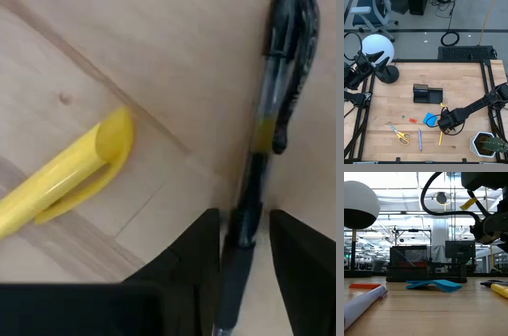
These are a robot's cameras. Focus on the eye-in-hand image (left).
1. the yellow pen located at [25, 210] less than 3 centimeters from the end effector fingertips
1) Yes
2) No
2
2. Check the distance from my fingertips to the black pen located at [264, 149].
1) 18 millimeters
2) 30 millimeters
2
